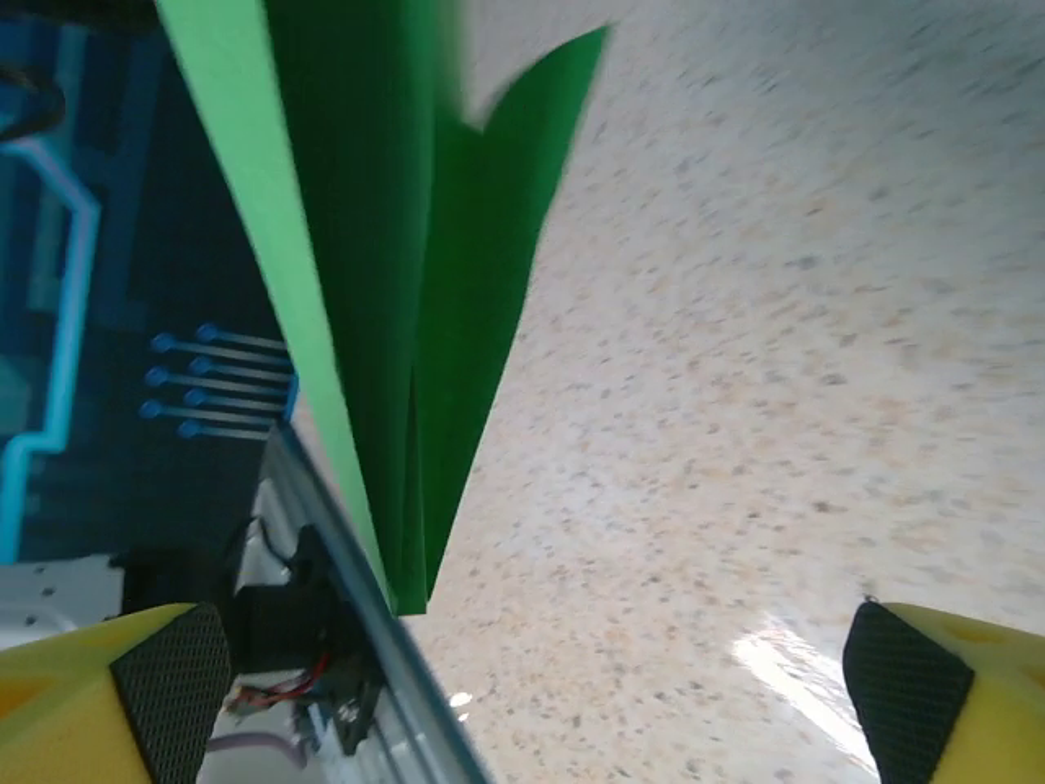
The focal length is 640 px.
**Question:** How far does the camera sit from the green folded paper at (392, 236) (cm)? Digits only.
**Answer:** 8.1

